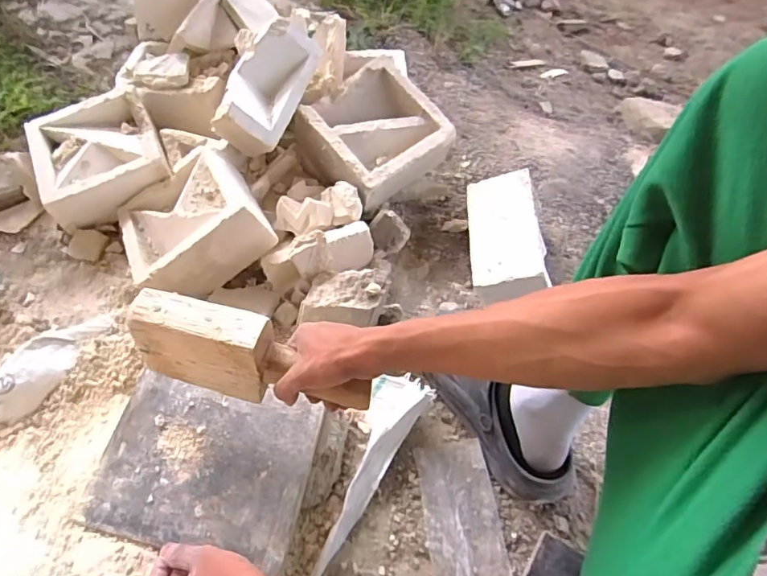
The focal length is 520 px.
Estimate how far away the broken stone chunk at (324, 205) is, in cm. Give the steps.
Edge pixels: (275, 218), (360, 197)
True span ≈ 14.1 cm
Apparent span = √((360 - 275)² + (218 - 197)²) = 88 px
Distance = focal length × true span / apparent span = 520 × 14.1 / 88 = 83.3 cm
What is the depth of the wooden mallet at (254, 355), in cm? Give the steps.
Edge pixels: (128, 326), (371, 387)
True span ≈ 26.2 cm
Apparent span = √((371 - 128)² + (387 - 326)²) = 251 px
Distance = focal length × true span / apparent span = 520 × 26.2 / 251 = 54.3 cm
